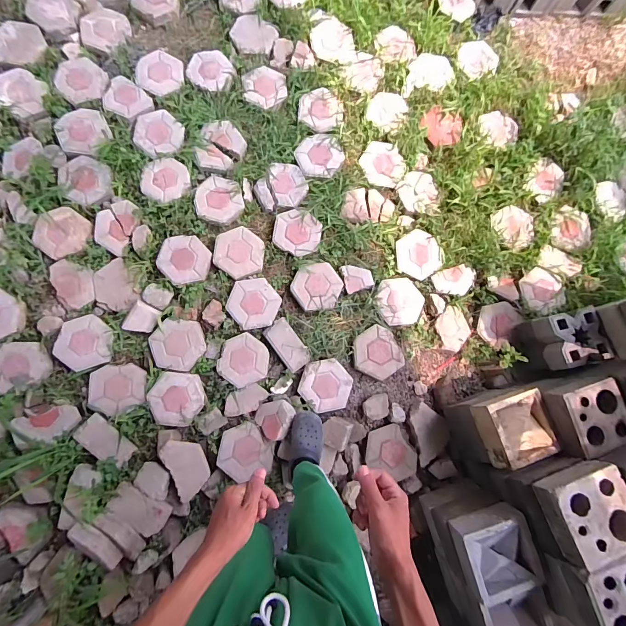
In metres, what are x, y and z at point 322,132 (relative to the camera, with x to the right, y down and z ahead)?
(0.042, -0.772, 1.520)

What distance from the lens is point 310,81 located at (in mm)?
1549

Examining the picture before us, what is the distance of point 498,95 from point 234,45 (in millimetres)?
1197

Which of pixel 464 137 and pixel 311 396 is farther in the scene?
pixel 464 137

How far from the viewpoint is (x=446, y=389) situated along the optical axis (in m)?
1.40

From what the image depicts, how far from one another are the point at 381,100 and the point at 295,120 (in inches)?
15.14

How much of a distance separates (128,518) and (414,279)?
1.39m

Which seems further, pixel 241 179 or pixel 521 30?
pixel 521 30

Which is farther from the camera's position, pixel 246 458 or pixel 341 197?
pixel 341 197

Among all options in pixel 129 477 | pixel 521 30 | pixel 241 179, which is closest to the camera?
pixel 129 477

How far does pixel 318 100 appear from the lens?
5.043 feet

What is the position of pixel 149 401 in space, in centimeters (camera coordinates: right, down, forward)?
(-61.0, 32.9, 133.0)

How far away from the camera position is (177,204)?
1.46 meters

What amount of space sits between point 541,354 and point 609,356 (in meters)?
0.20

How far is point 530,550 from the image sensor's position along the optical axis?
1.03 meters

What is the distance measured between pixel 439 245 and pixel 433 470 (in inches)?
35.50

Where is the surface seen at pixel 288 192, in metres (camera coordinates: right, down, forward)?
(-0.101, -0.506, 1.494)

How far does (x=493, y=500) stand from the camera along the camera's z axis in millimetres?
1175

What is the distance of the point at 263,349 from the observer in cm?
141.6

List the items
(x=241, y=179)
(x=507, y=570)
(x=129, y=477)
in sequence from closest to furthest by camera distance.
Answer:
(x=507, y=570) < (x=129, y=477) < (x=241, y=179)

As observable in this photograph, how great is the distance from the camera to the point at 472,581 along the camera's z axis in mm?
1031

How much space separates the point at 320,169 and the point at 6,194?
1.23m

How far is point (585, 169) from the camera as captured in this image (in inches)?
59.61
